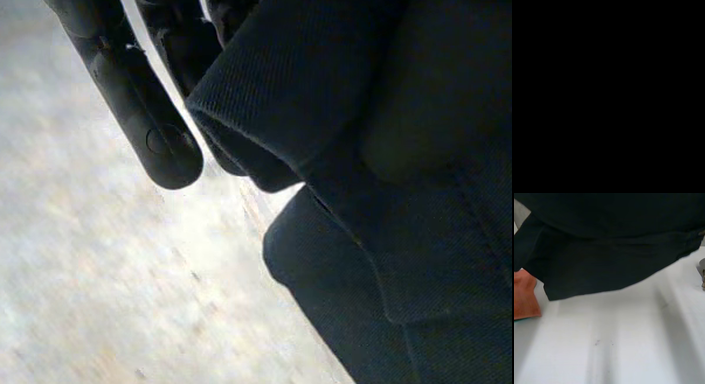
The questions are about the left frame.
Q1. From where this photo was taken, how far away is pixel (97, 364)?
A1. 70.8 centimetres

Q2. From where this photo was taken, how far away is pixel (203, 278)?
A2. 78.2 centimetres

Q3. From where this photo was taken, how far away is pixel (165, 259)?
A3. 80.0 centimetres

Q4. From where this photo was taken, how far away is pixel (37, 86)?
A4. 101.7 centimetres

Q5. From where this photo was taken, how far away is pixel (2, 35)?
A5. 110.6 centimetres

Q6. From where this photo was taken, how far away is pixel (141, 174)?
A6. 89.6 centimetres

